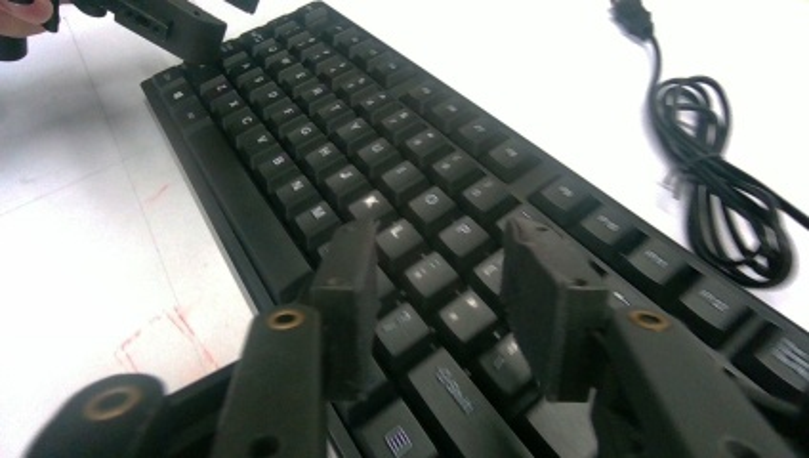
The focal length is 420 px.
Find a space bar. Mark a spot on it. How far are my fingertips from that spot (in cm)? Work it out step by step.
Where the fingertips would meet: pixel (436, 260), depth: about 11.2 cm
Space bar: pixel (277, 258), depth: about 15.3 cm
Ahead = object depth - fingertip depth = 15.3 - 11.2 = 4.1 cm
Right of the fingertips: about -5.5 cm
Down from the fingertips: about 0.2 cm
Distance = sqrt(ahead^2 + right^2 + down^2) = sqrt(4.1^2 + (-5.5)^2 + 0.2^2) = 6.9 cm
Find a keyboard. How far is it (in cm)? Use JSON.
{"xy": [325, 138], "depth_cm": 18.8}
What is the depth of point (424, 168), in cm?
17.3
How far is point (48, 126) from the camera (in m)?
0.252
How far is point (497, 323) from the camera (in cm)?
12.7
